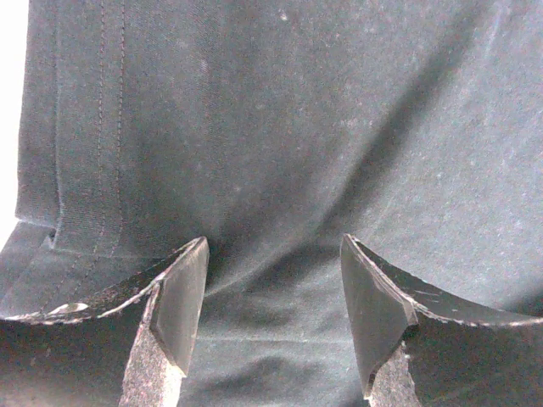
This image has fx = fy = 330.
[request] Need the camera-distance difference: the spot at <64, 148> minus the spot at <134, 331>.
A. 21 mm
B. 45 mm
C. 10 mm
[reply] B
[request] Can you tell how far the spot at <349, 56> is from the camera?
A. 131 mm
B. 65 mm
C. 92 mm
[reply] A
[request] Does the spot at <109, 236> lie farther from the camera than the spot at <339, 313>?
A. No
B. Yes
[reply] A
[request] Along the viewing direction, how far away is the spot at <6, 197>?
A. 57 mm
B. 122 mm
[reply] B
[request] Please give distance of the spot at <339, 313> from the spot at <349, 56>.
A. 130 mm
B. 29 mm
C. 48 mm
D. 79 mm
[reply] A
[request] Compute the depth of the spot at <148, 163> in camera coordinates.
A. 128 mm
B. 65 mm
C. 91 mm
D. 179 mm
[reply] A
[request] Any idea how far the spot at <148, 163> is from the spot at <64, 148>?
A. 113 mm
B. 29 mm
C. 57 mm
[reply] B
